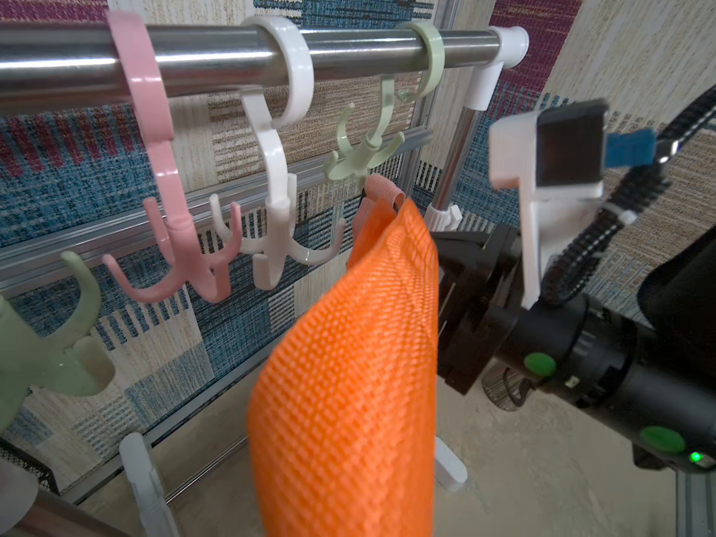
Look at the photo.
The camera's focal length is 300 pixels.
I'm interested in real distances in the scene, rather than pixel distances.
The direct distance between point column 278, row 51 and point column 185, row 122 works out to 25 cm.
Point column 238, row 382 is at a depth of 60 cm.
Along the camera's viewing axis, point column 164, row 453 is 49 cm out.
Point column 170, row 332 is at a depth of 47 cm.
